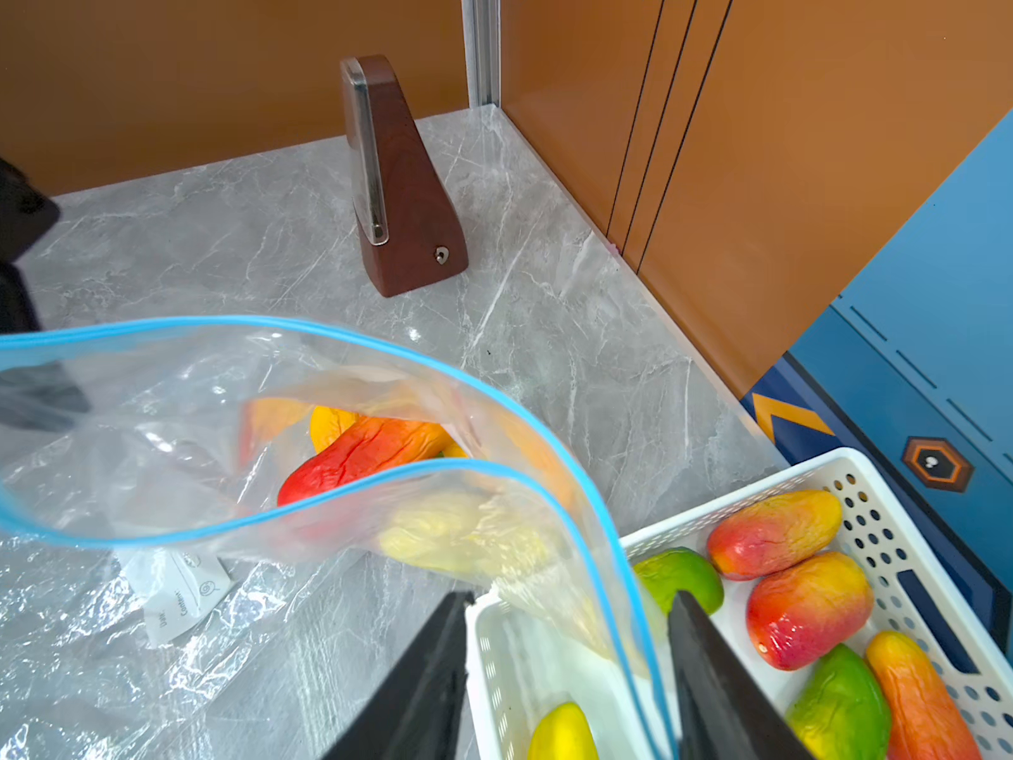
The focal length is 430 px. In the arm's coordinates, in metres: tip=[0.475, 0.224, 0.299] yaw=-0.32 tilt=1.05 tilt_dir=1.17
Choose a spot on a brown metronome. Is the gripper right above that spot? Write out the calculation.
Brown metronome: at (402, 191)
Going straight down, the gripper lands at: (517, 654)
Offset right in the image ≈ -0.141 m
Offset up in the image ≈ 0.347 m
Image right, in the arm's axes = (cos(yaw), sin(yaw)) = (cos(-0.32), sin(-0.32)) = (0.949, -0.315)
Image up, in the arm's axes = (-sin(yaw), cos(yaw)) = (0.315, 0.949)
Move = offset right × image right + offset up × image up = -0.141 × (0.949, -0.315) + 0.347 × (0.315, 0.949) = (-0.025, 0.374) m
Target = tip + move = (0.475, 0.224) + (-0.025, 0.374) = (0.450, 0.598) m
Length of the move = √((-0.025)² + 0.374²) = 0.375 m
Lined up (within 0.02 m)? 0.375 ≥ 0.02, so no
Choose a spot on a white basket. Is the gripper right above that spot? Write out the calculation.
White basket: at (896, 527)
Going straight down, the gripper lands at: (517, 654)
Offset right in the image ≈ 0.291 m
Offset up in the image ≈ 0.083 m
Image right, in the arm's axes = (cos(yaw), sin(yaw)) = (cos(-0.32), sin(-0.32)) = (0.949, -0.315)
Image up, in the arm's axes = (-sin(yaw), cos(yaw)) = (0.315, 0.949)
Move = offset right × image right + offset up × image up = 0.291 × (0.949, -0.315) + 0.083 × (0.315, 0.949) = (0.302, -0.013) m
Target = tip + move = (0.475, 0.224) + (0.302, -0.013) = (0.777, 0.211) m
Length of the move = √(0.302² + (-0.013)²) = 0.302 m
Lined up (within 0.02 m)? 0.302 ≥ 0.02, so no
